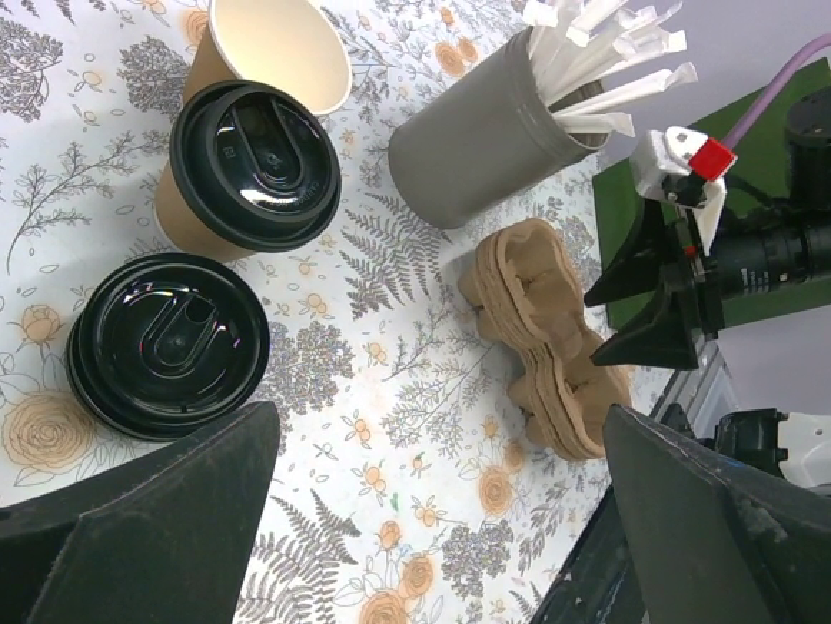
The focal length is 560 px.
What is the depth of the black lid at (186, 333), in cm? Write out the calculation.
True size ≈ 9.5 cm
Opposite edges: (77, 392), (254, 297)
Size in pixels = sqrt((254 - 77)^2 + (392 - 297)^2) = 201 px
Distance = focal length * true size / size in pixels = 560 * 9.5 / 201 = 26.5 cm
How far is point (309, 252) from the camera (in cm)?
41.0
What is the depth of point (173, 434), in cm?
28.4
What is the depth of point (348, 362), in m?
0.412
